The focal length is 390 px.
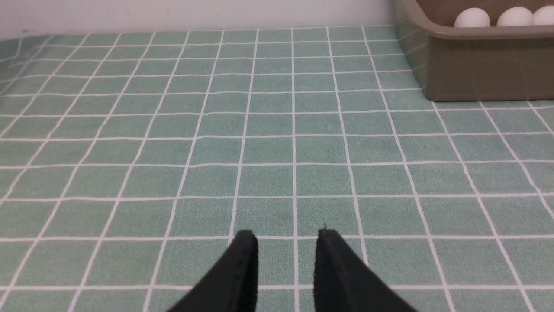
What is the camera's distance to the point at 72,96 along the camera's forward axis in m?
0.431

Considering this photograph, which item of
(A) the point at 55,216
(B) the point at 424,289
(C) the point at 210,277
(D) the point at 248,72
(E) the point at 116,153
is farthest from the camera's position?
(D) the point at 248,72

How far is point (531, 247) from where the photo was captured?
0.274 meters

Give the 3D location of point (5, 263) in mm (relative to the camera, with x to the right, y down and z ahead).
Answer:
(-193, 72, 275)

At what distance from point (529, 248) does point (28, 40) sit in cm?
61.9

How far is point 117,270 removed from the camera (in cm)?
26.9

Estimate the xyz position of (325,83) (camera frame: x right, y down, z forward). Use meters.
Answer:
(0.053, -0.088, 0.440)

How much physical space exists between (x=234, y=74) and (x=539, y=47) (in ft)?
0.994

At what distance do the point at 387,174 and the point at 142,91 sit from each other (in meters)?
0.279

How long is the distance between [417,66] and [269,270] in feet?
0.919

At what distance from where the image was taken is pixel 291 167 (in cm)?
34.0

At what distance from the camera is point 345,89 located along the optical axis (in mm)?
429

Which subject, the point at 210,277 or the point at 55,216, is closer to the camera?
the point at 210,277

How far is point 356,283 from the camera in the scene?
0.085 metres

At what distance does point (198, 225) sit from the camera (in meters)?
0.297

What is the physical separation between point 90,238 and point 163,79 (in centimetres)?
22.2

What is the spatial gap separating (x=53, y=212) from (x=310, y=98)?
262 mm

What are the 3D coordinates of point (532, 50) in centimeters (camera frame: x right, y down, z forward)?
(22.3, -9.7, 34.5)

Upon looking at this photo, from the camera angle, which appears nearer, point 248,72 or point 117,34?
point 248,72

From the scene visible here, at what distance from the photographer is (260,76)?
456 millimetres

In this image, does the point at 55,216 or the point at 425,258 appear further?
the point at 55,216

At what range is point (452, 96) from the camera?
393 millimetres

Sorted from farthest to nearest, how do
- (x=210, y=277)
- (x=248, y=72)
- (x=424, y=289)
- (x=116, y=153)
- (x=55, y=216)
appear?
(x=248, y=72), (x=116, y=153), (x=55, y=216), (x=424, y=289), (x=210, y=277)
